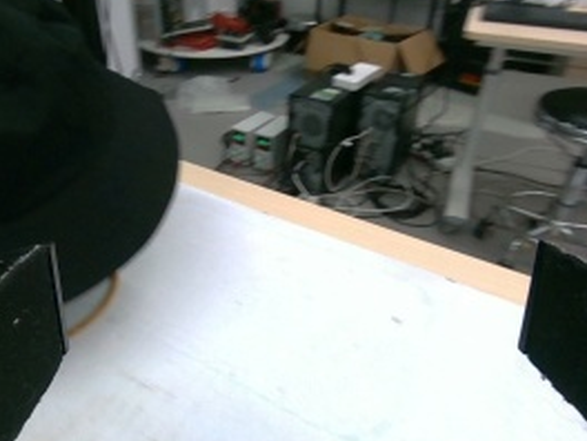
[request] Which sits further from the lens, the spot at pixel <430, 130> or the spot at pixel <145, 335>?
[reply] spot at pixel <430, 130>
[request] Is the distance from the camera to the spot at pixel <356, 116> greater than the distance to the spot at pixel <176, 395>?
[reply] Yes
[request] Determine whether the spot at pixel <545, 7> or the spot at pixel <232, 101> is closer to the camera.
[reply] spot at pixel <545, 7>
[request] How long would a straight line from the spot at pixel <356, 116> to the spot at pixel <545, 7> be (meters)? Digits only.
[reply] 0.63
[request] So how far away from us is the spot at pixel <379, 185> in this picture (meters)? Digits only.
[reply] 1.87
